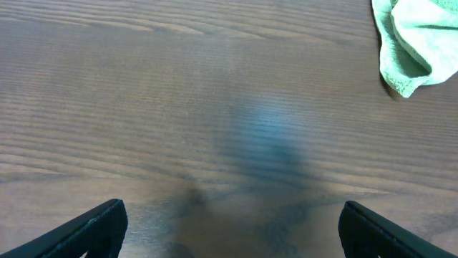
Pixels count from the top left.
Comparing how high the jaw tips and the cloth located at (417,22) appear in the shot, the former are lower.
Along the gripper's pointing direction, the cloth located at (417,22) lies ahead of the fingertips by 10 in.
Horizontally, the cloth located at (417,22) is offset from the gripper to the right.
